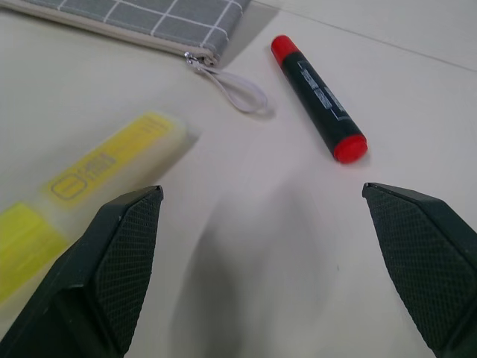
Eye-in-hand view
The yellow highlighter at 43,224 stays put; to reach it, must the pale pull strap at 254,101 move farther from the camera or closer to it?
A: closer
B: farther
A

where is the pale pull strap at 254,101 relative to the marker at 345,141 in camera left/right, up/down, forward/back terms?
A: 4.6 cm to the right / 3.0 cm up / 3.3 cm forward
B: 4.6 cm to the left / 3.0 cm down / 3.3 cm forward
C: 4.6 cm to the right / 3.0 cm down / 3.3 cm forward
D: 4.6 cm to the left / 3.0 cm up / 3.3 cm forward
D

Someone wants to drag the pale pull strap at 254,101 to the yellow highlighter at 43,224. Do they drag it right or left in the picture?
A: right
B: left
B

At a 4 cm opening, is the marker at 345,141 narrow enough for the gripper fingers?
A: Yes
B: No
A

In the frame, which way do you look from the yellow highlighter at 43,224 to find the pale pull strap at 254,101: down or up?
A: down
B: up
B

